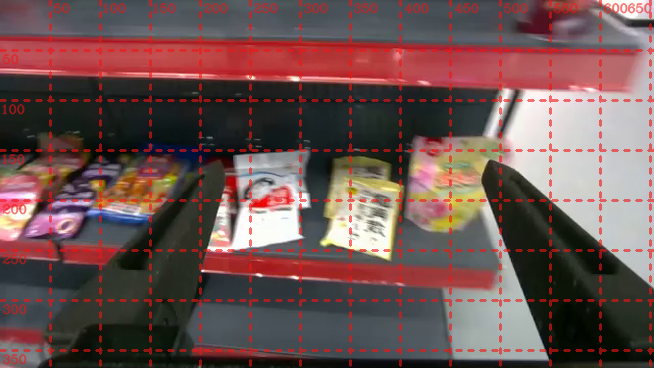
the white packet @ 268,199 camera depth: 28 in
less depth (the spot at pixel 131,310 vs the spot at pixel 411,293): the spot at pixel 131,310
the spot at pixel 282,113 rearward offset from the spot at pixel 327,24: 16 in
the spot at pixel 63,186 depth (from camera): 31 in
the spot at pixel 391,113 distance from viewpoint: 31 in
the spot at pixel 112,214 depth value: 28 in
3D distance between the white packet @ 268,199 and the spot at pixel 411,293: 23 in
